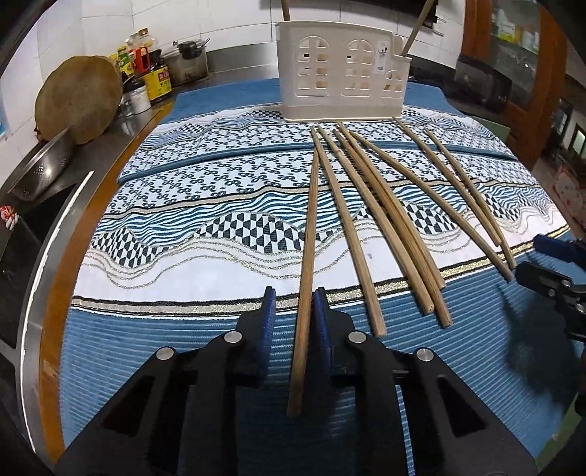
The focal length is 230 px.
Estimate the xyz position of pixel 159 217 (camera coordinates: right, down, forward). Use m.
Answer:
(-0.122, -0.017, 0.176)

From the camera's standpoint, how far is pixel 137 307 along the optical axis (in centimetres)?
12.4

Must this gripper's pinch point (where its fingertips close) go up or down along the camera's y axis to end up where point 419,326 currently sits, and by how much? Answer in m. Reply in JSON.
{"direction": "down", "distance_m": 0.020}

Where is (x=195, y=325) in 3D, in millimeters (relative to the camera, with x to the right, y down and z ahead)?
(-60, 53, 119)

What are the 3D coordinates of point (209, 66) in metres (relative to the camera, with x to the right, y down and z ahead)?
(-0.400, -0.795, 0.771)

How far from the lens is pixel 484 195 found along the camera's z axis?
190mm

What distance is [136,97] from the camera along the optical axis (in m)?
0.459

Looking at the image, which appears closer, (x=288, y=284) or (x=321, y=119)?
(x=288, y=284)

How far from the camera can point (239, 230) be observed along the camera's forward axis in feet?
0.535

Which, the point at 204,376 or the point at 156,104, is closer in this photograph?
the point at 204,376

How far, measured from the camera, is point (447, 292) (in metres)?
0.127

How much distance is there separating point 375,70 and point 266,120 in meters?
0.170

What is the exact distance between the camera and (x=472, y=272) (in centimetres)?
13.4

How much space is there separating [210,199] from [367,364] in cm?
17.6

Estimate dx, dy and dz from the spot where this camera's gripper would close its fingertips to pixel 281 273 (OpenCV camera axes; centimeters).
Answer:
(-0.8, -1.2, 1.1)

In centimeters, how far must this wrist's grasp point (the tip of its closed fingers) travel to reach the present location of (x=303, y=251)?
3.3

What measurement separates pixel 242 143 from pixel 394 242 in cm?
19.5

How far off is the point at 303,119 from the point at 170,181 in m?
0.188

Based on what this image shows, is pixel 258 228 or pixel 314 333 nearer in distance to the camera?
pixel 314 333

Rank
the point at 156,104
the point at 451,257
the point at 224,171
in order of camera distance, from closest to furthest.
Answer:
the point at 451,257 → the point at 224,171 → the point at 156,104

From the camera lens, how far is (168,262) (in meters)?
0.147

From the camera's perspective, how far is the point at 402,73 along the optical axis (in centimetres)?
23.8

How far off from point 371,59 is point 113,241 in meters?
0.361

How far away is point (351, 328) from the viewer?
84 millimetres

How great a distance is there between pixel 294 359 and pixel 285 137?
0.744 ft

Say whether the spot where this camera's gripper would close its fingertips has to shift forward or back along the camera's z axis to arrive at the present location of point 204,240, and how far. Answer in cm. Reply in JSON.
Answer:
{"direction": "forward", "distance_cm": 2.8}

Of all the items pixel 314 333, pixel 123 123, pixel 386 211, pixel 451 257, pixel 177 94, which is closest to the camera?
pixel 314 333
